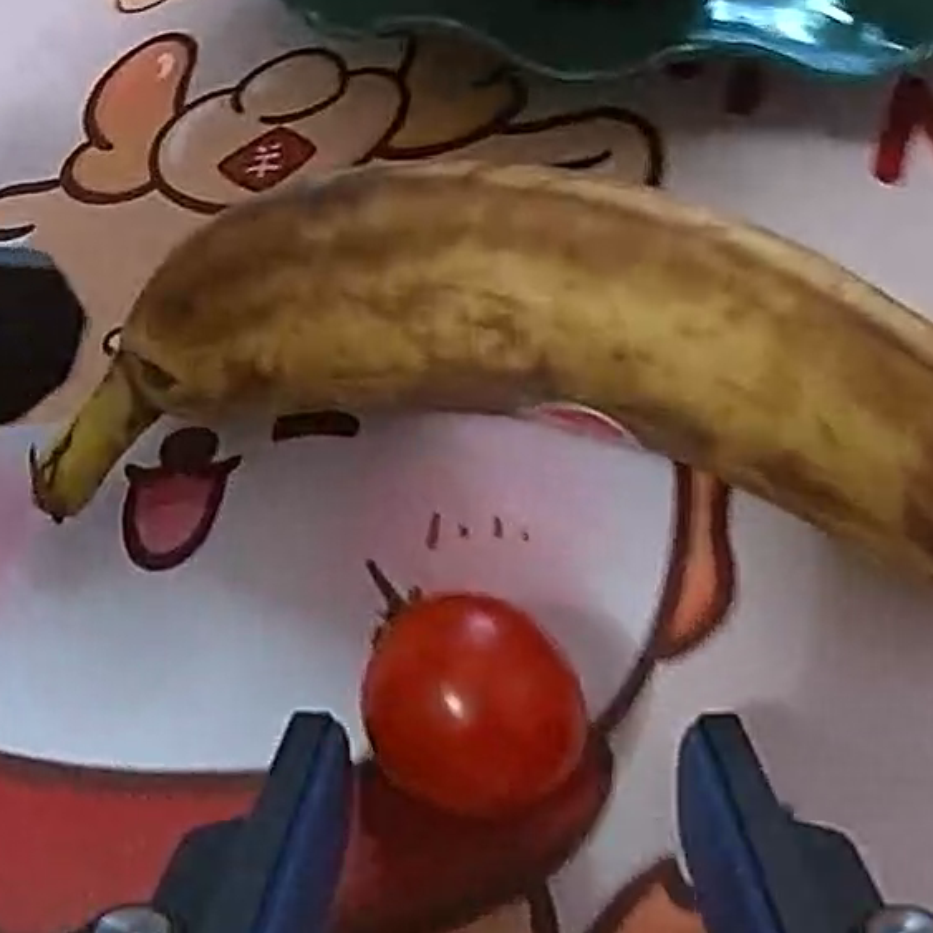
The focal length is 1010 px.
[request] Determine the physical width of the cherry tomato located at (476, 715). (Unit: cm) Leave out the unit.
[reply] 2.7
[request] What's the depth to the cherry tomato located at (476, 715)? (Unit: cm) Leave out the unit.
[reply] 11.5
